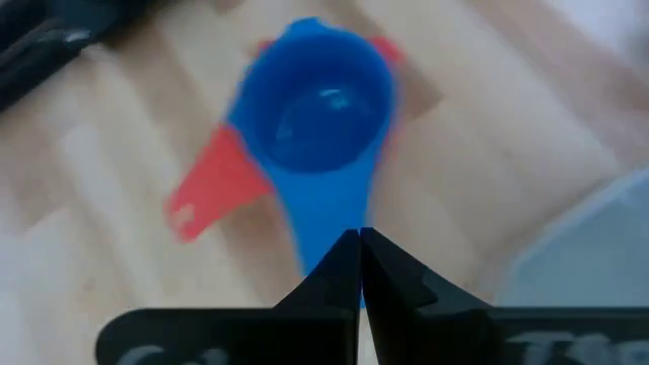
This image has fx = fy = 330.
Distance of the point at column 364, row 76 from the lens? (in centimeters)
18.8 cm

Depth to the point at column 326, row 296, please. (in centimeters)
6.2 cm

whether the point at column 394, row 248 is farther from the viewer than the point at column 81, row 47
no

